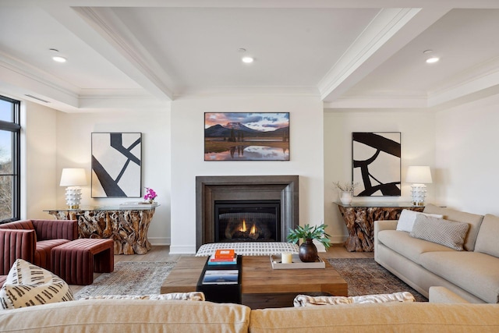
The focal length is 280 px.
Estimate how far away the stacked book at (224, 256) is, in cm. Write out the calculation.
Edges: (209, 258), (237, 258)
Physical span ≈ 27.7 cm
Apparent span = 237 − 209 = 28 px
Depth = focal length × physical span ÷ apparent span = 280 × 27.7 ÷ 28 = 277.0 cm
